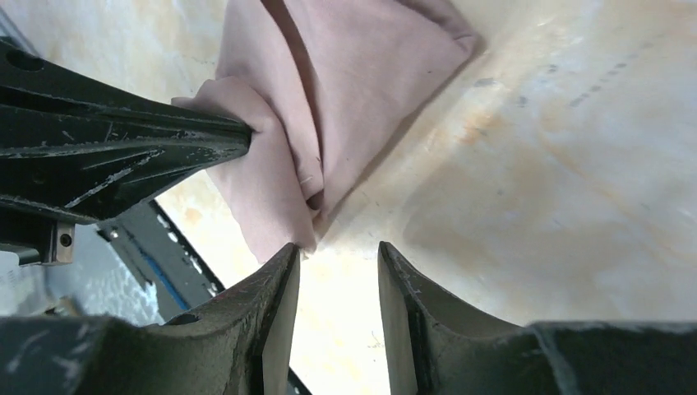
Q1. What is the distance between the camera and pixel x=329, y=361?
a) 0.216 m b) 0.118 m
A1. a)

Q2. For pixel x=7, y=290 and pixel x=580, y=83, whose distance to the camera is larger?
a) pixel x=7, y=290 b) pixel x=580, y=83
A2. a)

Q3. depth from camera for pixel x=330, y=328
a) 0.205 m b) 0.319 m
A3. a)

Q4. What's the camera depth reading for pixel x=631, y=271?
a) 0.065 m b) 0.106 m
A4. b)

